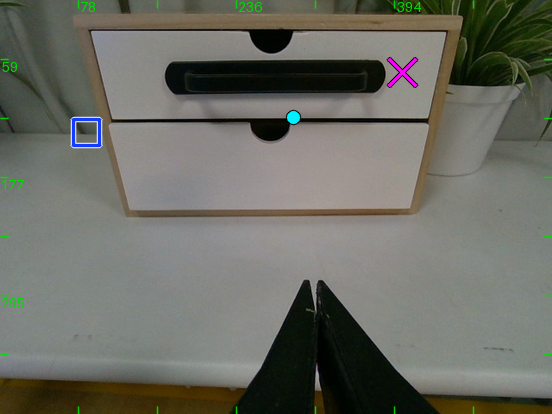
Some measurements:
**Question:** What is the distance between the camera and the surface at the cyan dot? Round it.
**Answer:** The distance between the camera and the surface at the cyan dot comes out to 34 centimetres.

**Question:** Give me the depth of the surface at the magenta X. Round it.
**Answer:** The estimated depth of the surface at the magenta X from the camera is 32 centimetres.

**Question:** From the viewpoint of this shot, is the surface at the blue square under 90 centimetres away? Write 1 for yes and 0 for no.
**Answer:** 1

